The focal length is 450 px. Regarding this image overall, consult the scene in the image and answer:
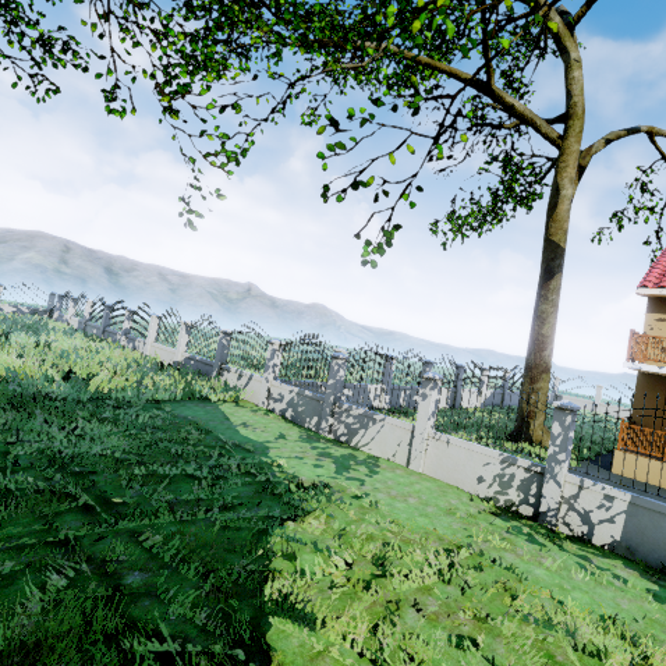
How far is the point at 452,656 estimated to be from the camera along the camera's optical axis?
14.4ft

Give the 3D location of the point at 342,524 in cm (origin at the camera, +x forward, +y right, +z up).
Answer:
(704, 17, -294)

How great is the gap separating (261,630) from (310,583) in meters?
0.66

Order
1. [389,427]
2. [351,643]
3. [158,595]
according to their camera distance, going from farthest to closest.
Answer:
[389,427], [158,595], [351,643]

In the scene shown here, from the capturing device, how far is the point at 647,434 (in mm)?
15817

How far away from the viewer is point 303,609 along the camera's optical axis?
15.1ft

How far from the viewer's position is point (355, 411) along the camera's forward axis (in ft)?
41.1

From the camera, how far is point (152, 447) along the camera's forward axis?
9.03 m

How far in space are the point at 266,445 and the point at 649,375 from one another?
566 inches

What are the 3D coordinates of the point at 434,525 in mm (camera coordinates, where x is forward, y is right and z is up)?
(7488, 1719, -3203)

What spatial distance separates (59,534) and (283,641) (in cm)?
313

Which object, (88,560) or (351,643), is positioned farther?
(88,560)

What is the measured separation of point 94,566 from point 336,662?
2.81 metres

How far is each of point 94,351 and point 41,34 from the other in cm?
1185

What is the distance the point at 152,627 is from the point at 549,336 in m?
16.3

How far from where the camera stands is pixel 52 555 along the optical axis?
4880 millimetres

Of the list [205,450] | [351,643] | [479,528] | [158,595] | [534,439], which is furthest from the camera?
[534,439]

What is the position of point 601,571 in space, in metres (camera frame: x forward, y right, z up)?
(6.67, 4.11, -3.63)

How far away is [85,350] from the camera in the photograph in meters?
20.3

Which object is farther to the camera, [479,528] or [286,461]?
[286,461]

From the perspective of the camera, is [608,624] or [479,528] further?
[479,528]

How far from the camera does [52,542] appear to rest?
5474 mm

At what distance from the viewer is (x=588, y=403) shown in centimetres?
3382
